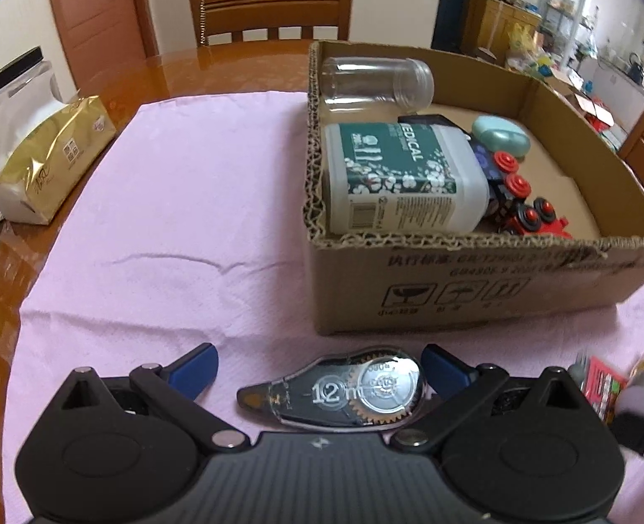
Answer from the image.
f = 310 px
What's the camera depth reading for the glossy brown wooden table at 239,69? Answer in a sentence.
It's roughly 356mm from the lens.
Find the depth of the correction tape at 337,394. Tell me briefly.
131mm from the camera.
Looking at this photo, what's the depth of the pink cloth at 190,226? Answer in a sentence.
I'd say 194mm.
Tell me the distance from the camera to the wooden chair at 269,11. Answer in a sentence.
The depth is 548mm.
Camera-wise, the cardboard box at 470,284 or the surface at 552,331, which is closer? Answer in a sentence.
The closer one is the cardboard box at 470,284.
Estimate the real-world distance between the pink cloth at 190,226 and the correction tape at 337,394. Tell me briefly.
Just about 141mm.
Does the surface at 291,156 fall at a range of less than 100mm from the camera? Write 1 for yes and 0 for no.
0
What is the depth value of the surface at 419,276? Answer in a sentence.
The depth is 109mm.
